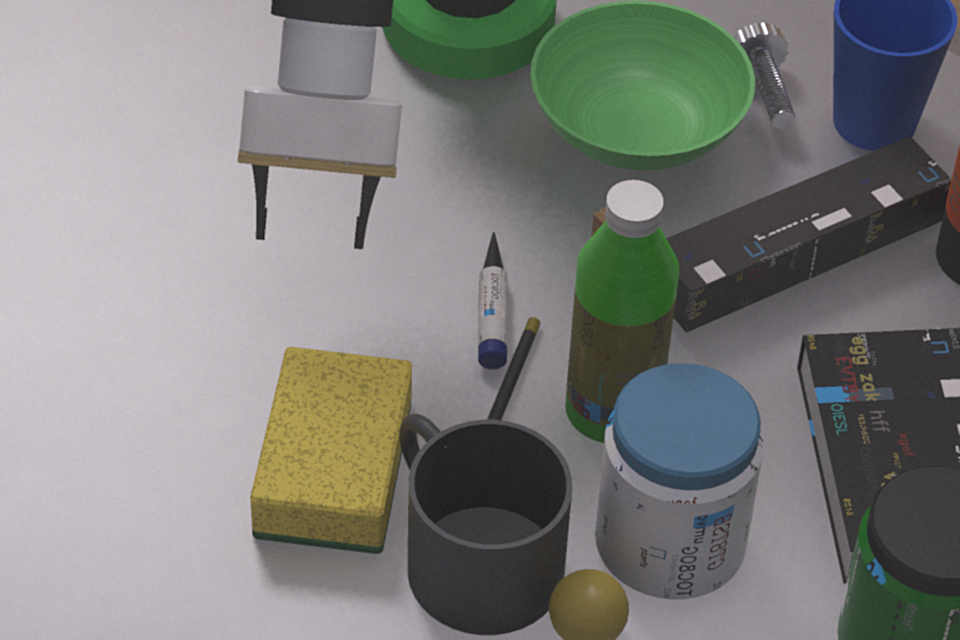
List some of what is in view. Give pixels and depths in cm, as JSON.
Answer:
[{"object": "bolt", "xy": [765, 66], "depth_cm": 170.4}, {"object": "jar", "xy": [678, 481], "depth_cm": 137.9}]

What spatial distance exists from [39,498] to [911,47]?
61.9cm

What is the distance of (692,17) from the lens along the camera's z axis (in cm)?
170.6

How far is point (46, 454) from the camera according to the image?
151.1cm

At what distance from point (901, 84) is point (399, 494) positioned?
412mm

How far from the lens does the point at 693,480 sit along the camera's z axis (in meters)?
1.377

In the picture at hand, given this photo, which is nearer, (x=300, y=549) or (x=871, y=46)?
(x=300, y=549)

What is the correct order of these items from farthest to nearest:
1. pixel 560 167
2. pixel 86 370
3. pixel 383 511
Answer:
pixel 560 167 → pixel 86 370 → pixel 383 511

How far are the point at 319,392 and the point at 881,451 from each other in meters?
0.316

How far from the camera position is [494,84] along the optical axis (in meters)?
1.722

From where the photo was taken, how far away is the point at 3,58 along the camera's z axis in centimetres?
172.4

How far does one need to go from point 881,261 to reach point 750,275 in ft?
0.325

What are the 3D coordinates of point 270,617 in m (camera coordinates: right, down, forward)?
(-0.113, 0.161, 1.442)

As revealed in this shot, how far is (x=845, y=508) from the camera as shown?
1.465m

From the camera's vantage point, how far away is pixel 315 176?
1663 mm

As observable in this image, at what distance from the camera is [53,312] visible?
1582 mm

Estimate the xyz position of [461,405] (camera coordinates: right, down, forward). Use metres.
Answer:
(-0.011, 0.049, 1.544)
